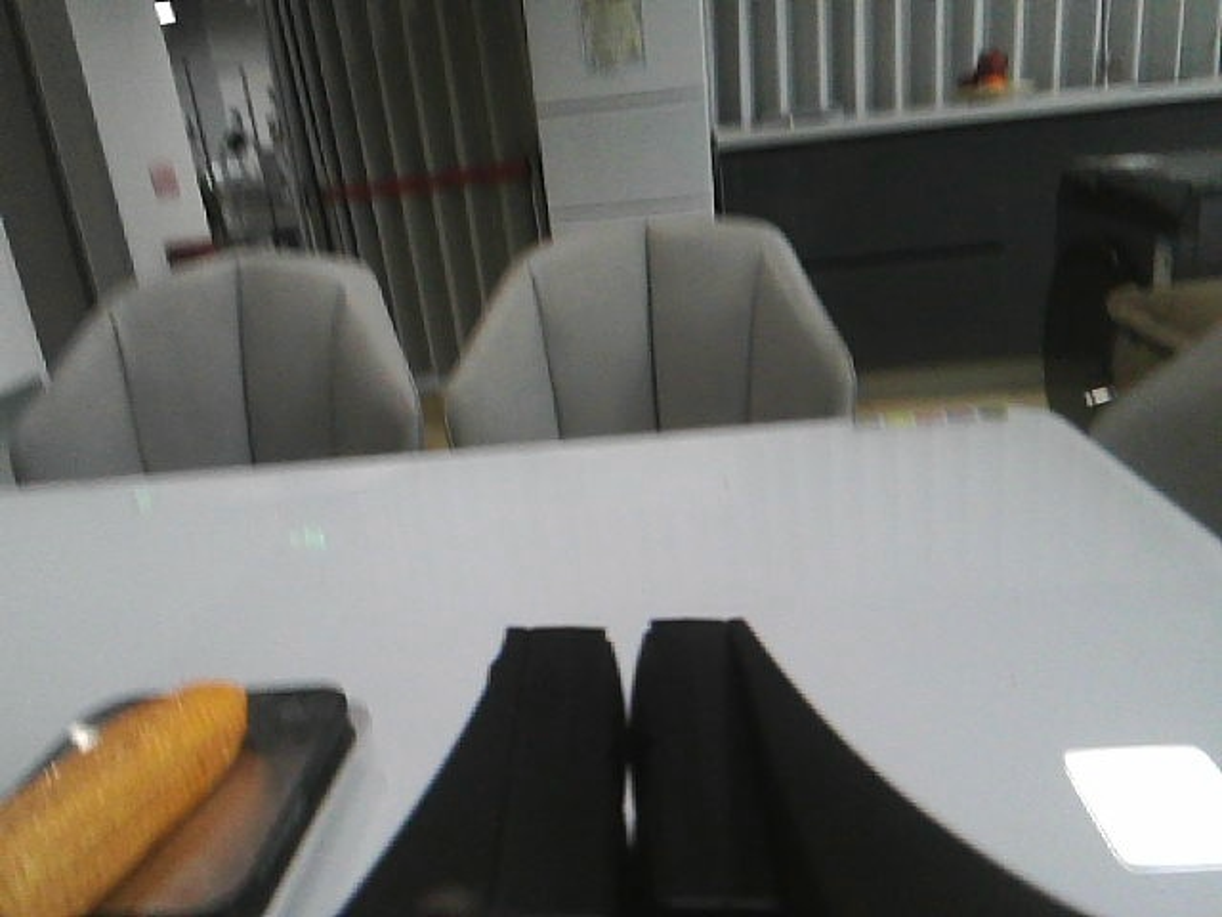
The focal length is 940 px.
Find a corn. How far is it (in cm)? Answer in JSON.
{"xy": [86, 820], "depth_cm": 34.2}
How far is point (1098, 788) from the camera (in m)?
0.392
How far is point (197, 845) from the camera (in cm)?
37.0
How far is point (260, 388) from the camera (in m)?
1.209
